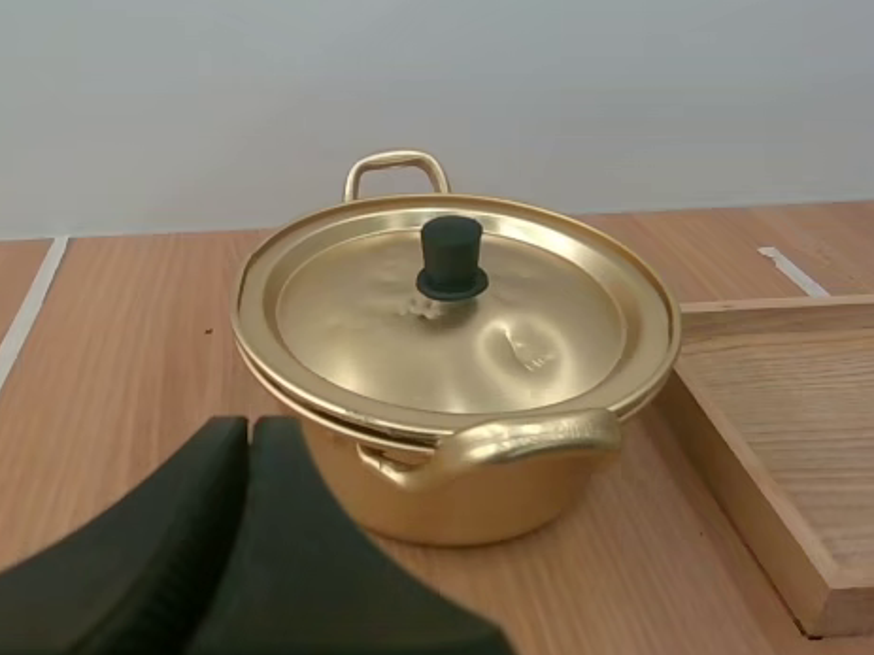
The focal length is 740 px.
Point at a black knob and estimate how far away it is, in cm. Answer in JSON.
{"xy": [452, 238], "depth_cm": 26.9}
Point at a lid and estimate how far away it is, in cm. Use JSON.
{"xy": [425, 316], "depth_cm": 26.7}
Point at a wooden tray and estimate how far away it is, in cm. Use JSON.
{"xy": [795, 395], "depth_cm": 32.3}
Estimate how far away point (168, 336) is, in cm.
38.7
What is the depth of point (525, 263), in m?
0.31
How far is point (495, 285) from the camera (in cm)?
28.4
